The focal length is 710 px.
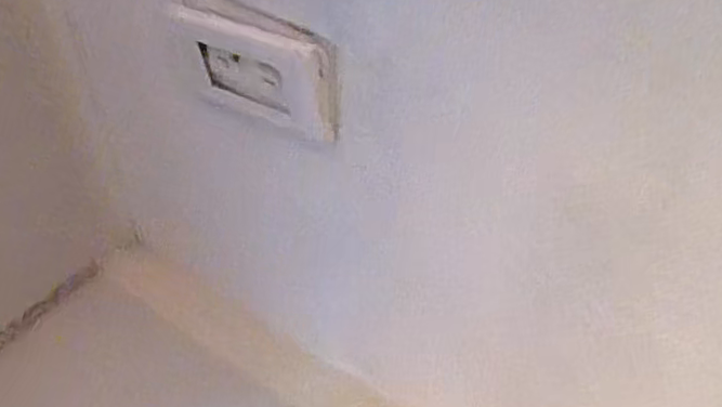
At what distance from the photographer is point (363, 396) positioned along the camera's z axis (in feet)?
1.938

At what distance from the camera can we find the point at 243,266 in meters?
0.600

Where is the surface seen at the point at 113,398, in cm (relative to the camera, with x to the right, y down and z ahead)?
(-24.0, 18.9, 69.1)

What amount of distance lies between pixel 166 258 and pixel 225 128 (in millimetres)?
168

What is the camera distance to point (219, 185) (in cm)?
57.4

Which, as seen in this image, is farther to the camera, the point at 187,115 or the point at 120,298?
the point at 120,298

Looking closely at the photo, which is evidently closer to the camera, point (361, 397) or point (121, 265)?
point (361, 397)

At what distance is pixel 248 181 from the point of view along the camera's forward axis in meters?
0.551

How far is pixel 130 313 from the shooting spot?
680 mm

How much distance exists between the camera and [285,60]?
0.411 m

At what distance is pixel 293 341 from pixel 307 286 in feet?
0.183

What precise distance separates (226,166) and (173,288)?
150mm

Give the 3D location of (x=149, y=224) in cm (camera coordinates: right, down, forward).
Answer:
(-19.0, 1.9, 63.5)

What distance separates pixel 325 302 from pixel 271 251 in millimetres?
61

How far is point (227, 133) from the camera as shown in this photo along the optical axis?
1.733 ft

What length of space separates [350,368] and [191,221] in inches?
7.25

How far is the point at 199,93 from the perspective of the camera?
1.653 ft

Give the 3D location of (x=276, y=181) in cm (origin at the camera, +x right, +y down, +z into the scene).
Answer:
(-6.4, -1.7, 53.6)

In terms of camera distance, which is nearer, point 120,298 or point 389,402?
point 389,402

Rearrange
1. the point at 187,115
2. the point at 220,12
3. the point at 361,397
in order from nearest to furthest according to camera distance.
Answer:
the point at 220,12, the point at 187,115, the point at 361,397

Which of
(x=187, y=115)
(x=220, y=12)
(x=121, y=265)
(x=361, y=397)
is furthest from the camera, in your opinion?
(x=121, y=265)

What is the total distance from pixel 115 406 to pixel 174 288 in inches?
5.67

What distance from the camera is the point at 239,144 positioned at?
1.740 ft
